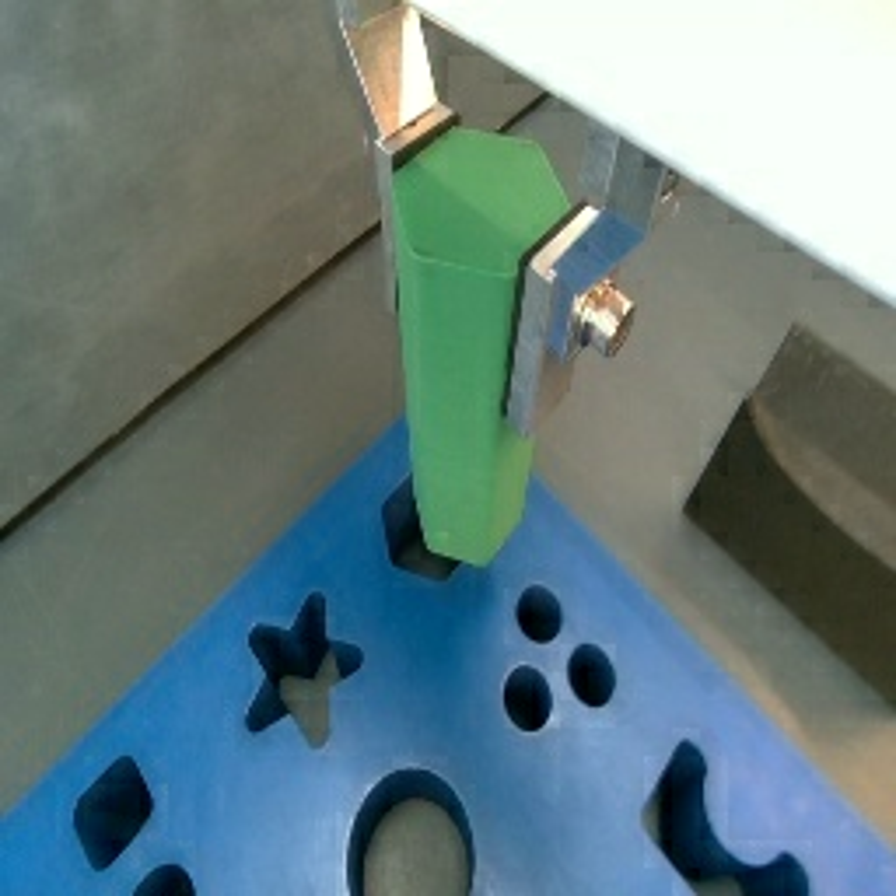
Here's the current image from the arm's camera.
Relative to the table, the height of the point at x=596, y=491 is 0.0 cm.
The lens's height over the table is 26.1 cm.
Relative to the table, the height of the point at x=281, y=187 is 4.3 cm.
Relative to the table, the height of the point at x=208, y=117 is 7.7 cm.
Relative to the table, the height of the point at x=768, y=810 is 4.9 cm.
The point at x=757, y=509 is 3.4 cm above the table.
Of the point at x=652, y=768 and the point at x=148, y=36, the point at x=652, y=768 is lower.
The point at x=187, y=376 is 0.0 cm above the table.
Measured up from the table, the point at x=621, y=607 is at 4.9 cm.
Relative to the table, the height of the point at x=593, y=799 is 4.9 cm.
